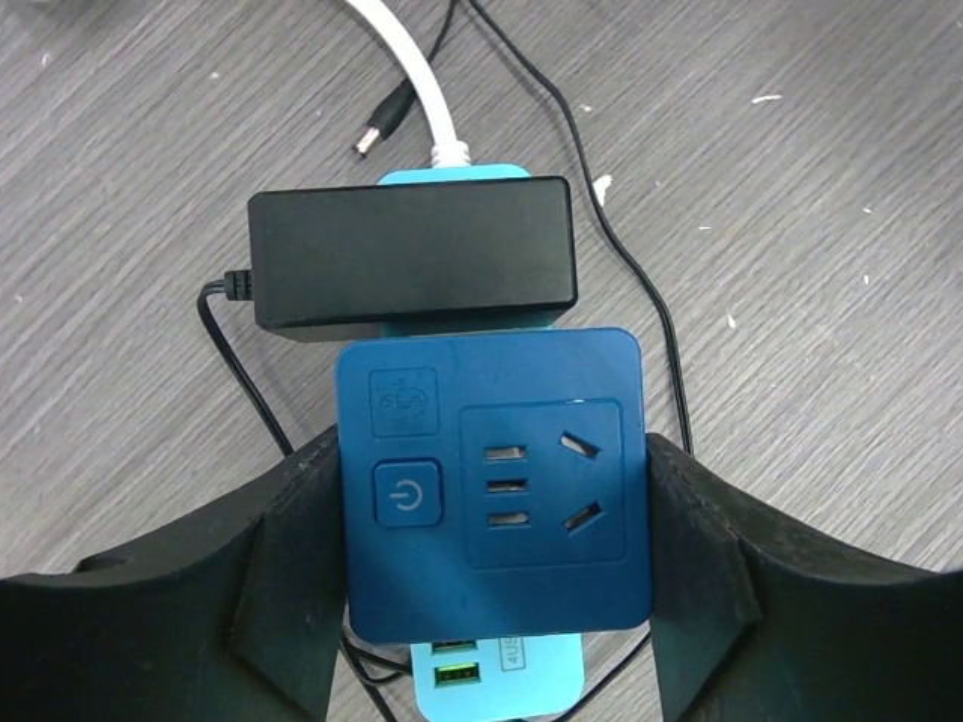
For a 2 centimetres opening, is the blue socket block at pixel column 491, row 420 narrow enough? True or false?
false
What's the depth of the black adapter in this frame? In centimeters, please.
Measured from the camera, the black adapter is 14.6 centimetres away.
